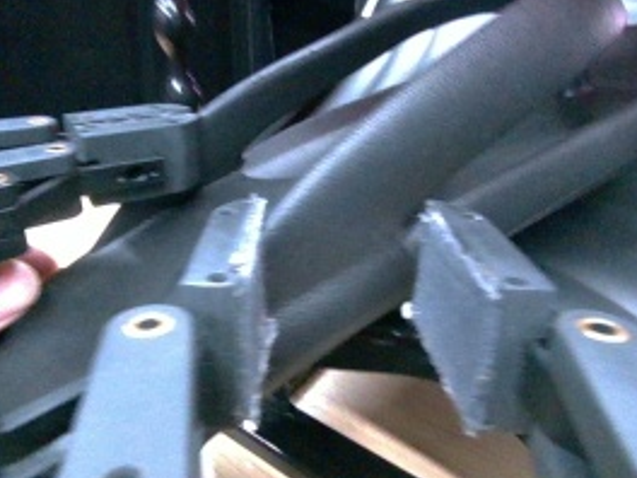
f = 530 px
### quick q: the spot at pixel (599, 295) farther from cam than the wide strap @ (440, 117)? (Y/N)
Y

### Which object has the greater depth, the spot at pixel (32, 51) or the spot at pixel (573, 269)?
The spot at pixel (32, 51)

### How far from the camera would you say the spot at pixel (44, 66) is?
112.6cm

### Which of these is closer to the viewer: the spot at pixel (290, 247) or the spot at pixel (27, 187)?
The spot at pixel (290, 247)

### Tell me how far into the scene the spot at pixel (602, 167) sits, measured from the camera.
13.1cm

### How far is the spot at pixel (32, 51) located from the wide strap @ (440, 117)?
123.8cm

